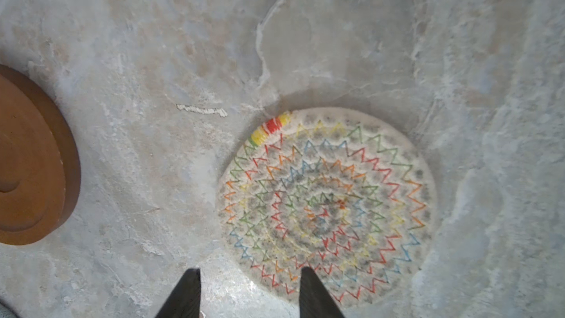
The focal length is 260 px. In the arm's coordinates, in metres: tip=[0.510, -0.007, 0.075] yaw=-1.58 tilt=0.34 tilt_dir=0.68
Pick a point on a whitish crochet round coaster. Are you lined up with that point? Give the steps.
Whitish crochet round coaster: pixel (329, 197)
Spot straight below the gripper: (261, 212)
Error right in the image ≈ 0.035 m
Error up in the image ≈ 0.010 m
Image right, in the arm's axes = (cos(yaw), sin(yaw)) = (cos(-1.58), sin(-1.58)) = (-0.009, -1.000)
Image up, in the arm's axes = (-sin(yaw), cos(yaw)) = (1.000, -0.009)
Move = error right · image right + error up · image up = 0.035 · (-0.009, -1.000) + 0.010 · (1.000, -0.009) = (0.010, -0.035) m
Goal = tip + move = (0.510, -0.007) + (0.010, -0.035) = (0.520, -0.042) m
Distance to move = √(0.010² + (-0.035)²) = 0.036 m
Lined up (within 0.02 m)? 0.036 ≥ 0.02, so no
